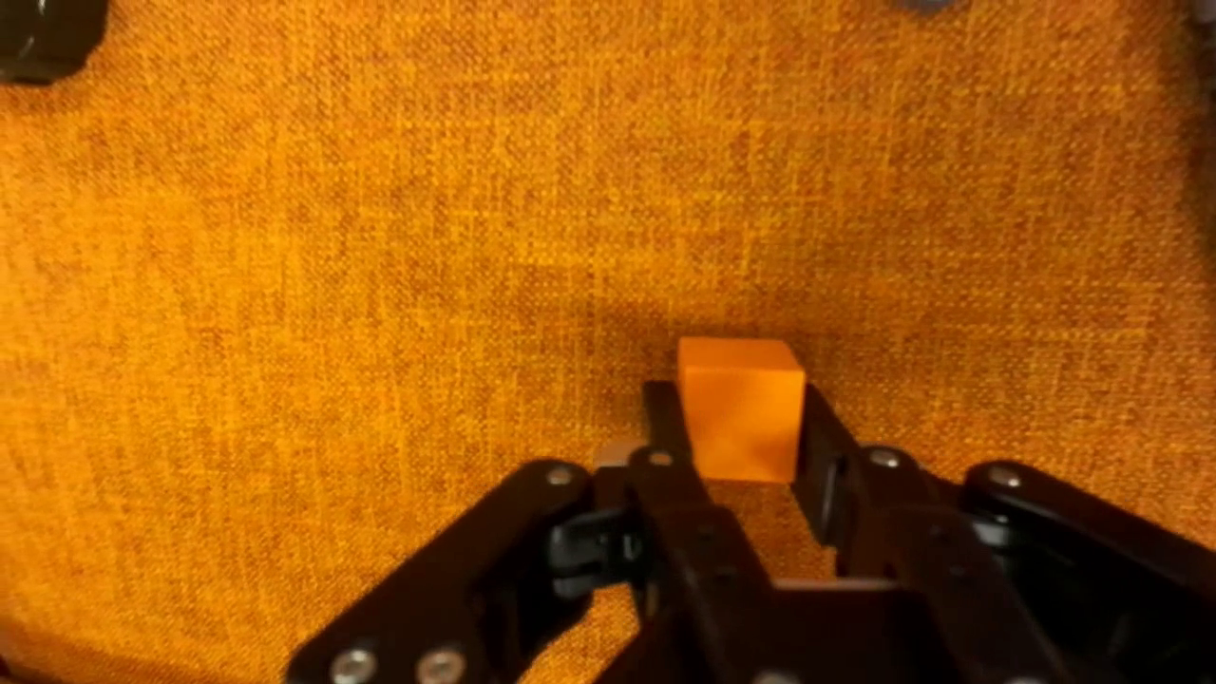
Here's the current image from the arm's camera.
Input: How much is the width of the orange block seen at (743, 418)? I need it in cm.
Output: about 2.5 cm
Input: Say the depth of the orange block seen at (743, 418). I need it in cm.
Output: about 14.6 cm
